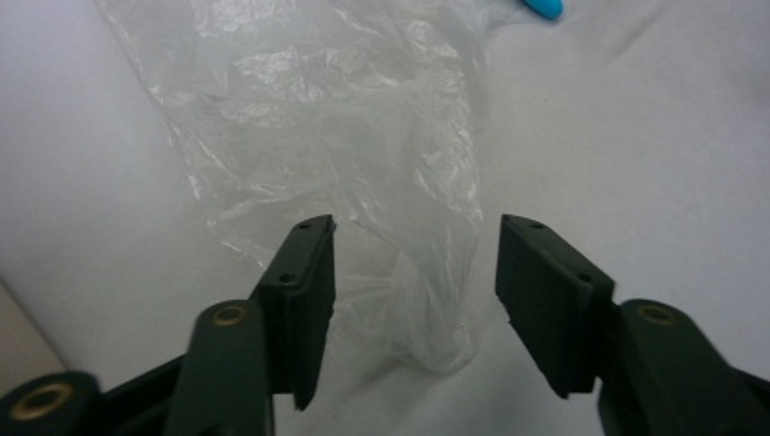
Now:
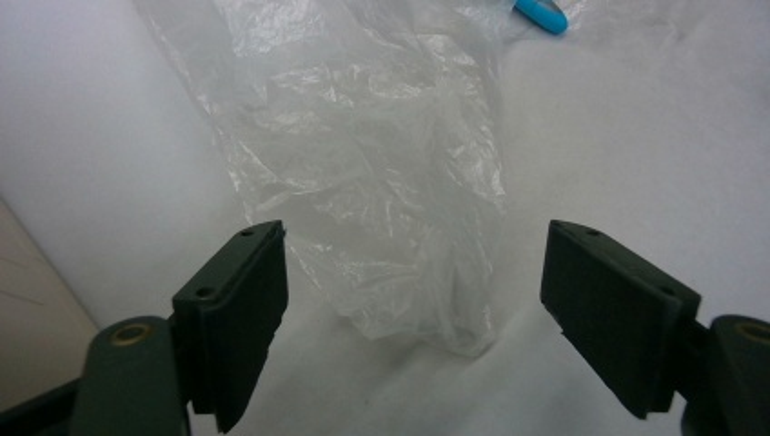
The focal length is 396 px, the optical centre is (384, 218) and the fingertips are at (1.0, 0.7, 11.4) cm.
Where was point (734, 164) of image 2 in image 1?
[724, 167]
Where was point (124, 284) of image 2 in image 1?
[76, 289]
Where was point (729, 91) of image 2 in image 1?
[723, 88]
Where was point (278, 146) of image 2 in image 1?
[246, 142]
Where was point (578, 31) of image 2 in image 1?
[571, 16]
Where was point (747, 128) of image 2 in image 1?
[739, 128]
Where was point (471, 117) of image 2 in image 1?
[450, 119]
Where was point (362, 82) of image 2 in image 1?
[335, 71]
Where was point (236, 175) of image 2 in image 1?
[197, 180]
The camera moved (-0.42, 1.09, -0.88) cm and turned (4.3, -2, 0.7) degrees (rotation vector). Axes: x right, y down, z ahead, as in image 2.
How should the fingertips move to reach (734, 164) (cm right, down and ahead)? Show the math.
In image 1: (724, 167)
Lens distortion: small
Corrected for the turn = (724, 167) rotated by (-4.3, 2, -0.7) degrees = (746, 192)
Parallax in y = 192 - 164 = 28 px
Pixels from centre = 192 - 218 = -26 px
Depth = (focal length * move down - pixels from centre * move ahead) / parallax = (396 * 1.09 - (-26) * (-0.88)) / 28 = (431.64 - 22.88) / 28 = 408.76 / 28 = 14.6 cm
Right of the camera ~ 13.1 cm
Down from the camera ~ -2.0 cm
Offset = (right, down, depth) - fingertips = (13.1, -2.0, 14.6) - (1.0, 0.7, 11.4) = (12.1, -2.7, 3.2) cm
Would closing now pinch that exact spot? no
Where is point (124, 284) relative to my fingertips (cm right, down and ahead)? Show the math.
In image 1: (76, 289)
Lens distortion: small
Corrected for the turn = (76, 289) rotated by (-4.3, 2, -0.7) degrees = (94, 322)
Parallax in y = 322 - 284 = 38 px
Pixels from centre = 322 - 218 = 104 px
Depth = (focal length * move down - pixels from centre * move ahead) / parallax = (396 * 1.09 - 104 * (-0.88)) / 38 = (431.64 - (-91.52)) / 38 = 523.16 / 38 = 13.8 cm
Right of the camera = (x - centre x) * depth / focal length = (124 - 384) * 13.8 / 396 = -9.1 cm
Down from the camera = (y - centre y) * depth / focal length = (284 - 218) * 13.8 / 396 = 2.3 cm
Offset = (right, down, depth) - fingertips = (-9.1, 2.3, 13.8) - (1.0, 0.7, 11.4) = (-10.1, 1.6, 2.4) cm
Would closing now pinch that exact spot? no
